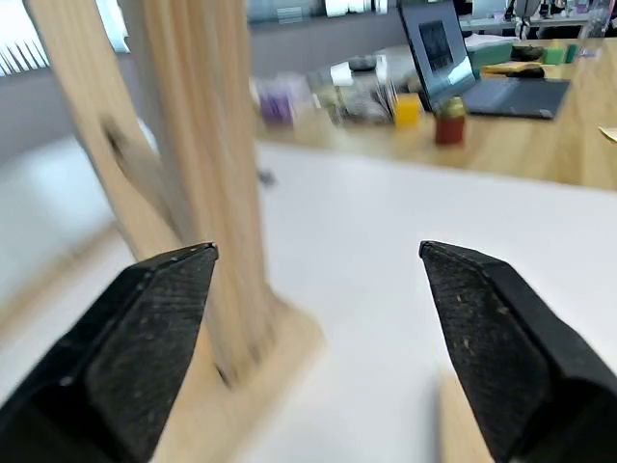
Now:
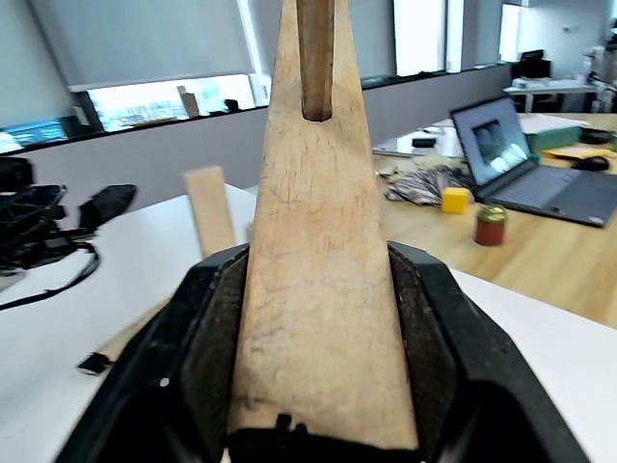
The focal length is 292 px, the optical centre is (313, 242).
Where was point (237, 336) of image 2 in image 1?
on the gripper
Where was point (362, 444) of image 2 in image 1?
moved
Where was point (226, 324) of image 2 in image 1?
on the gripper
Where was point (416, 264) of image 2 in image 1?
on the gripper
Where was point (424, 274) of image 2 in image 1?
on the gripper
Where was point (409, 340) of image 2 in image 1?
on the gripper
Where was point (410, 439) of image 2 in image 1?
moved
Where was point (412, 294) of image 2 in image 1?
on the gripper
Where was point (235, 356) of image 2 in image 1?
on the gripper
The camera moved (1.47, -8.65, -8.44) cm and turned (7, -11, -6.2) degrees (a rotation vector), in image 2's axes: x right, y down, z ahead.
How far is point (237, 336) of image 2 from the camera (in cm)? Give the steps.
Same point in image 1: it moves with the camera, so can't triangulate
Estimated depth ≈ 7.3 cm
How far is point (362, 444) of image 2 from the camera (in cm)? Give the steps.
Same point in image 1: it moved, so can't triangulate
Estimated depth ≈ 6.0 cm
